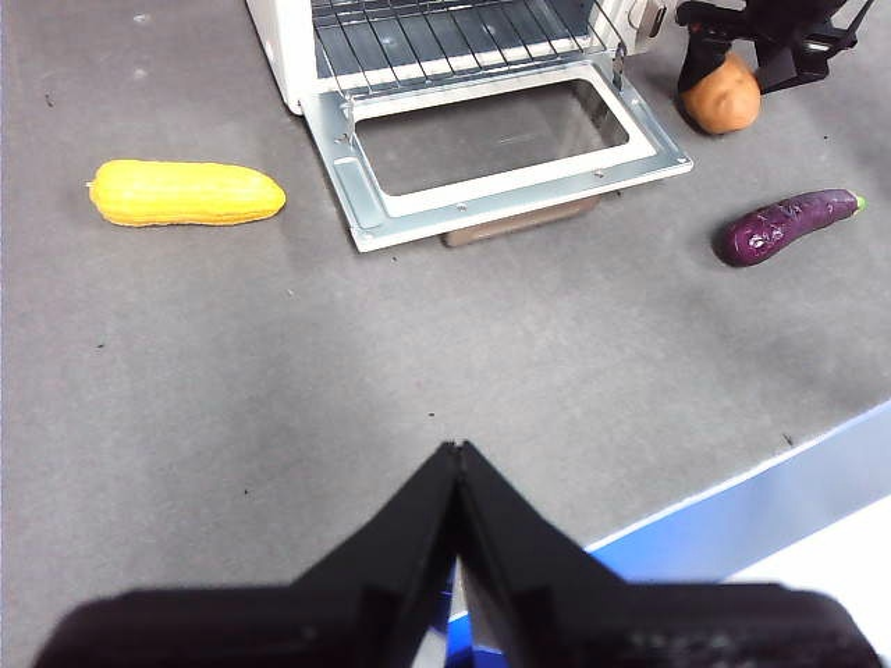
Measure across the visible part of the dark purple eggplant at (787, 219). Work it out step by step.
Physical size: about 3.4 cm
Opposite edges: (779, 202), (797, 238)
Size in pixels = sqrt((797 - 779)^2 + (238 - 202)^2) = 40 px
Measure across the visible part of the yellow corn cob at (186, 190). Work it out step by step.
Physical size: about 4.3 cm
Opposite edges: (186, 163), (186, 221)
Size in pixels = 221 - 163 = 58 px
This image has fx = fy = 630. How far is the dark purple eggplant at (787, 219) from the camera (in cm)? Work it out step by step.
Distance = focal length * physical size / size in pixels = 630 * 3.4 / 40 = 53.5 cm
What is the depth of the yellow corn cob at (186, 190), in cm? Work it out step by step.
Distance = focal length * physical size / size in pixels = 630 * 4.3 / 58 = 46.7 cm
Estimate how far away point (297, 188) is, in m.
0.524
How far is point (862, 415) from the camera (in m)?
0.494
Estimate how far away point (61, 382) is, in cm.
42.7
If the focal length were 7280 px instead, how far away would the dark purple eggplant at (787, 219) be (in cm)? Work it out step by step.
Distance = focal length * physical size / size in pixels = 7280 * 3.4 / 40 = 618.8 cm
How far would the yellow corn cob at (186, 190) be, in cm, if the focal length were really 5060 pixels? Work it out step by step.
Distance = focal length * physical size / size in pixels = 5060 * 4.3 / 58 = 375.1 cm
